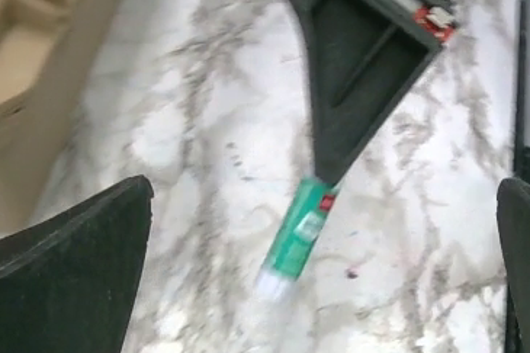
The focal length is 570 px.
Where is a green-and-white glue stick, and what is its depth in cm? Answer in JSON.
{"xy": [305, 218], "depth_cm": 27.3}
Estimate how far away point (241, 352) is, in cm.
41.8
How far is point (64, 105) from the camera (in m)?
0.43
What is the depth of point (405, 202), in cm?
53.3
